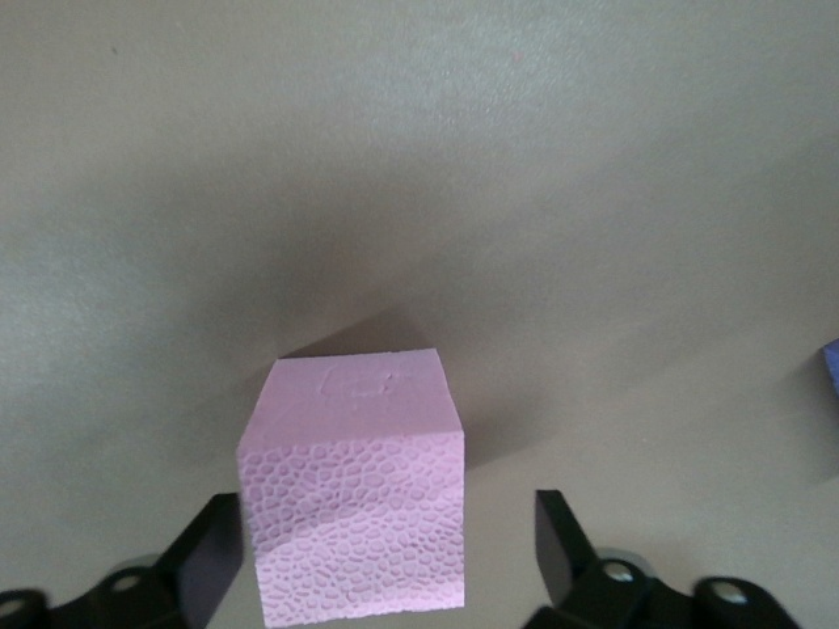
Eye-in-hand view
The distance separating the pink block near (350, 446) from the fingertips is 0.045 metres.
